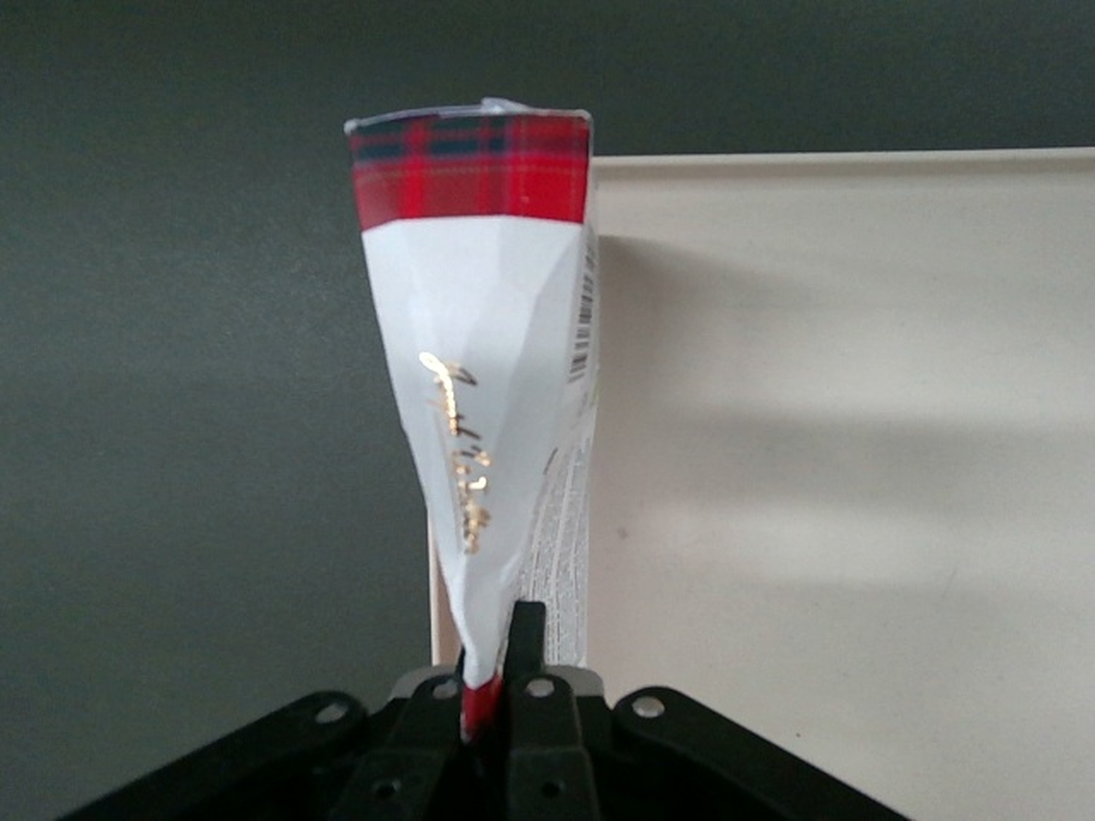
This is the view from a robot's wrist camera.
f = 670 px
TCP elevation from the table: 8 centimetres.
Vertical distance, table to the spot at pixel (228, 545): 0 centimetres.
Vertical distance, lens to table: 24 centimetres.
